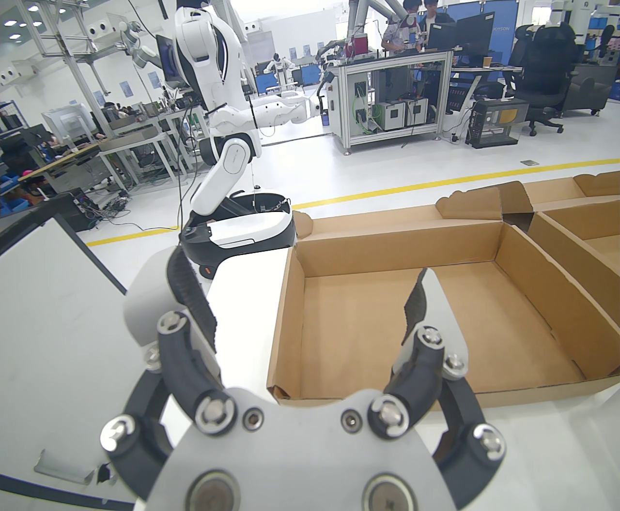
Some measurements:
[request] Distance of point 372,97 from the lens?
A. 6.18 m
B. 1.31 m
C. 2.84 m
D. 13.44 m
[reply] C. 2.84 m
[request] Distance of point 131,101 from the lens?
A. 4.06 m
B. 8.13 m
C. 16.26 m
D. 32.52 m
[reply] A. 4.06 m
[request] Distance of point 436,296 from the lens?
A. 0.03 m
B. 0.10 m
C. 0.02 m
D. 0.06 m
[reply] B. 0.10 m
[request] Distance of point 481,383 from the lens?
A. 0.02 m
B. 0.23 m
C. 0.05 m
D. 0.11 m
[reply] B. 0.23 m
